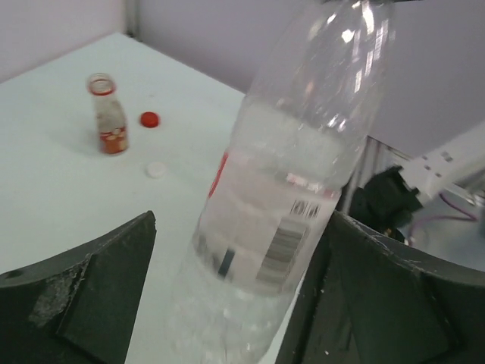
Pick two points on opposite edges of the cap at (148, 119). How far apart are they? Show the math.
Real span ≈ 3.9 cm
Opposite edges: (140, 119), (159, 119)
Span in pixels = 159 - 140 = 19 px
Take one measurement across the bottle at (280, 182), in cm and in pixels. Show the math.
Real span ≈ 5.8 cm
Opposite edges: (222, 160), (335, 203)
Span in pixels = sqrt((335 - 222)^2 + (203 - 160)^2) = 121 px
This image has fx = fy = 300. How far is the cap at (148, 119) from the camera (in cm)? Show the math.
Depth = focal length * real span / span in pixels = 300 * 3.9 / 19 = 61.6 cm
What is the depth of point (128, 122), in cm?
61.5
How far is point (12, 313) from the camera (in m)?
0.059
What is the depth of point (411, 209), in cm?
47.2
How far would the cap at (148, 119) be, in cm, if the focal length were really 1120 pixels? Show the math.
Depth = focal length * real span / span in pixels = 1120 * 3.9 / 19 = 229.9 cm
